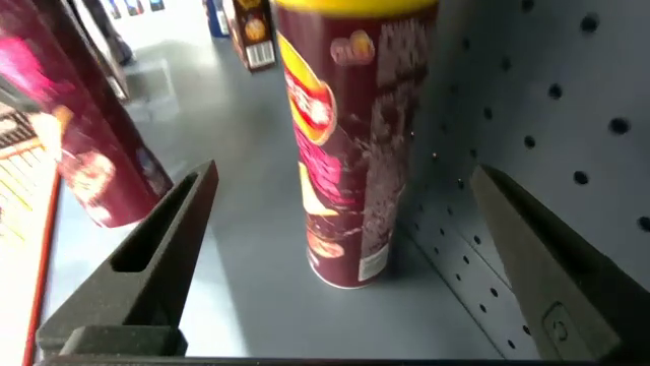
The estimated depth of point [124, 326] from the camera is 2.5 in.
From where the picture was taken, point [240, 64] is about 20.7 in away.
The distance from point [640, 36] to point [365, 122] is 4.0 in.
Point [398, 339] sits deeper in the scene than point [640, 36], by 4.8 in.
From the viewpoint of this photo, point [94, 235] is 12.9 in away.
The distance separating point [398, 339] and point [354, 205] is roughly 4.9 in.
